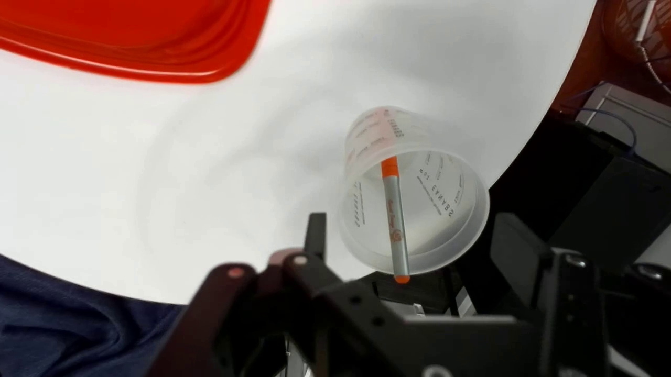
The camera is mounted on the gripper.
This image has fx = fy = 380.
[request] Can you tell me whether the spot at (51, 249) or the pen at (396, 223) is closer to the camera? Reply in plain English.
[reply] That's the pen at (396, 223).
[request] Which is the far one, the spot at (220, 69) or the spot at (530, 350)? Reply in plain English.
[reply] The spot at (220, 69) is more distant.
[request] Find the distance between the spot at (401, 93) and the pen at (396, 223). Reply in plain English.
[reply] Roughly 11.4 cm in a straight line.
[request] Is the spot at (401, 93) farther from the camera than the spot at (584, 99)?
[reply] no
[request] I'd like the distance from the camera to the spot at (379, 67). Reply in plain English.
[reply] Looks like 29.8 cm.
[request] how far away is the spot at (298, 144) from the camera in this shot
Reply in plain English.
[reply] Close to 32.5 cm.
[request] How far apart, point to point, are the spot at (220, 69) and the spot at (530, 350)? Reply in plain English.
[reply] Around 26.6 cm.
